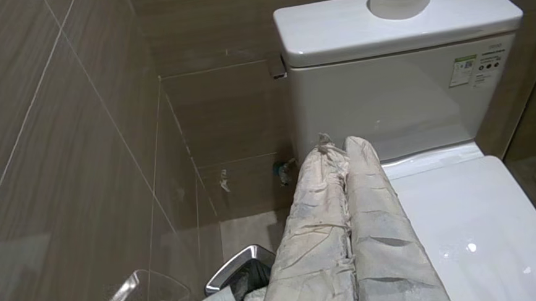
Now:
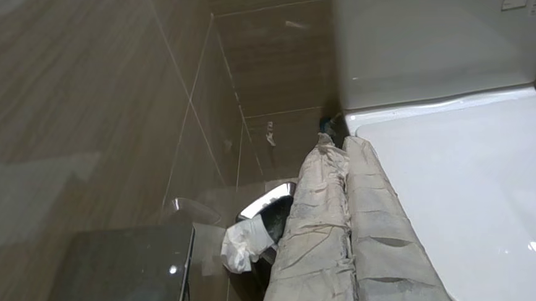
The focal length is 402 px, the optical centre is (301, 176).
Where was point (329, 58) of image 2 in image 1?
[281, 109]
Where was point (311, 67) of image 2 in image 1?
[263, 118]
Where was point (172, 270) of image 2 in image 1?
out of view
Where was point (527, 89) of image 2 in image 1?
[469, 144]
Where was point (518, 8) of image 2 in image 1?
[462, 84]
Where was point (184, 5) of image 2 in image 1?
[137, 92]
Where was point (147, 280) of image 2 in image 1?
out of view
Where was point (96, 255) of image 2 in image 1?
out of view
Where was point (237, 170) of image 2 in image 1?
[196, 230]
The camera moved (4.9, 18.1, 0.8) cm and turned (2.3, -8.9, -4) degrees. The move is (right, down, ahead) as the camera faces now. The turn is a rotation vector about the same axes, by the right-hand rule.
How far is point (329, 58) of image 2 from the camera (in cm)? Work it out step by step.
Same point in image 1: (281, 109)
Lens distortion: small
Corrected for the turn = (281, 109) rotated by (-2.3, 8.9, 4) degrees = (348, 126)
Parallax in y = 126 - 58 = 68 px
Pixels from centre = 126 - 176 = -50 px
Depth = (focal length × move down - pixels from centre × move ahead) / parallax = (402 × 18.1 - (-50) × 0.8) / 68 = (7276.2 - (-40)) / 68 = 7316.2 / 68 = 107.6 cm
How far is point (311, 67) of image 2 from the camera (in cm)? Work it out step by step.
Same point in image 1: (263, 118)
Lens distortion: small
Corrected for the turn = (263, 118) rotated by (-2.3, 8.9, 4) degrees = (329, 134)
Parallax in y = 134 - 67 = 67 px
Pixels from centre = 134 - 176 = -42 px
Depth = (focal length × move down - pixels from centre × move ahead) / parallax = (402 × 18.1 - (-42) × 0.8) / 67 = (7276.2 - (-33.6)) / 67 = 7309.8 / 67 = 109.1 cm
